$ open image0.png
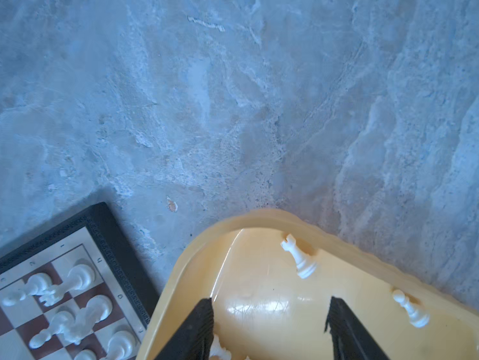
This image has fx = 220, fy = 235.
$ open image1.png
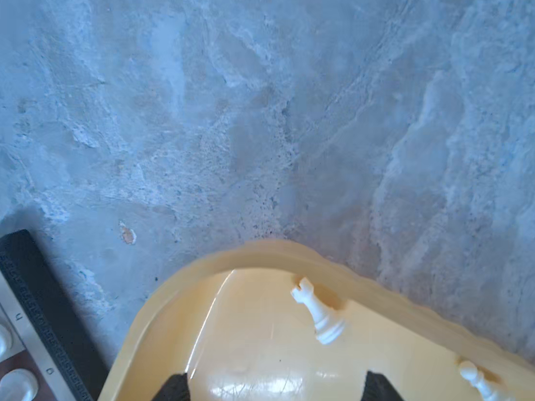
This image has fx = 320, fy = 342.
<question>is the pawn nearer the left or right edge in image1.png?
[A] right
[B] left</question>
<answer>[A]</answer>
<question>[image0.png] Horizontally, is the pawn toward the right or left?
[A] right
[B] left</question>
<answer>[A]</answer>
